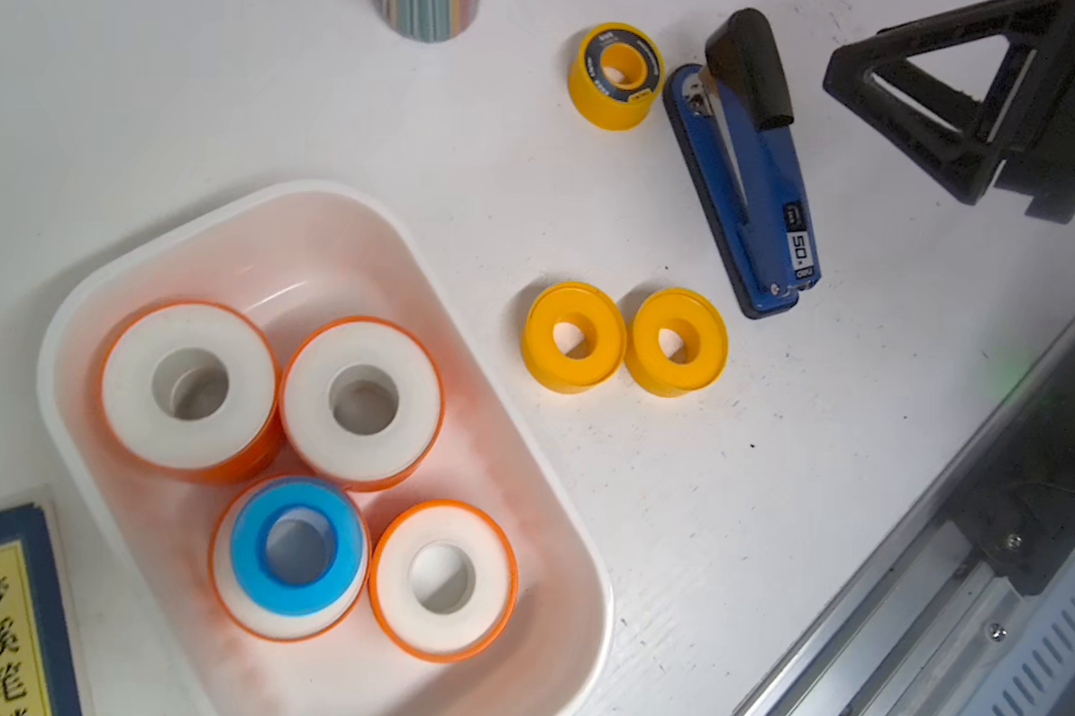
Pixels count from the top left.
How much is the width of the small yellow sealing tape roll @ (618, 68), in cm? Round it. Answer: It measures about 5 cm.
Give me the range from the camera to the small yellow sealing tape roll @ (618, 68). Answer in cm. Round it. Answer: Depth: 38 cm.
